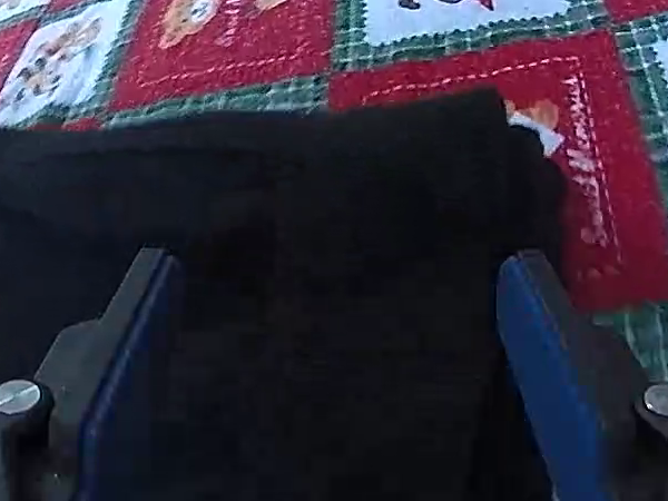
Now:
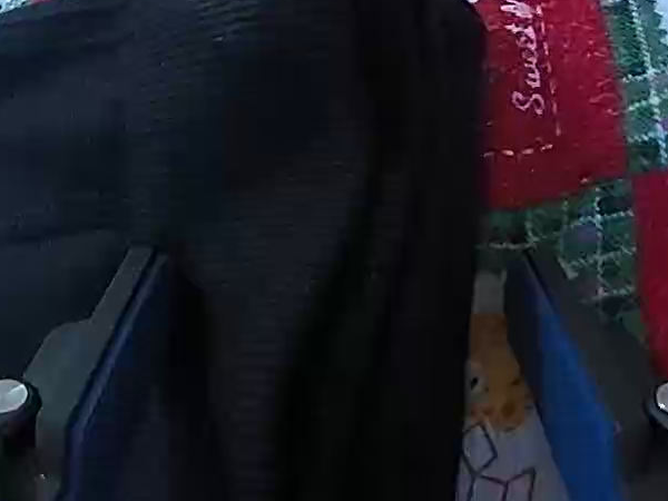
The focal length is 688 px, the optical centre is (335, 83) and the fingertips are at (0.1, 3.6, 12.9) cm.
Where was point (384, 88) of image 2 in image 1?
[504, 232]
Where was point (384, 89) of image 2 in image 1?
[504, 233]
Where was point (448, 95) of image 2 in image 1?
[541, 236]
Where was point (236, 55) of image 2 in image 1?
[370, 199]
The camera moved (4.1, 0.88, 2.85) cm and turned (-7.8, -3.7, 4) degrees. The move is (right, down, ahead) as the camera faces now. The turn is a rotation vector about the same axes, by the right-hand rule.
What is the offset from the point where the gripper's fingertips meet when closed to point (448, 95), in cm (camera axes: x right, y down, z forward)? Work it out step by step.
Match in image 1: (541, 236)
Lens distortion: too large to triangulate
Estimated depth ≈ 12.0 cm
Right of the camera = (x - centre x) · depth / focal length = (448 - 335) · 12.0 / 688 = 2.0 cm
Down from the camera = (y - centre y) · depth / focal length = (95 - 83) · 12.0 / 688 = 0.2 cm
From the fingertips = (right, down, depth) - fingertips = (2.0, 0.2, 12.0) - (0.1, 3.6, 12.9) = (1.9, -3.4, -0.9) cm
If I closed now, would that point be between the fingertips? no
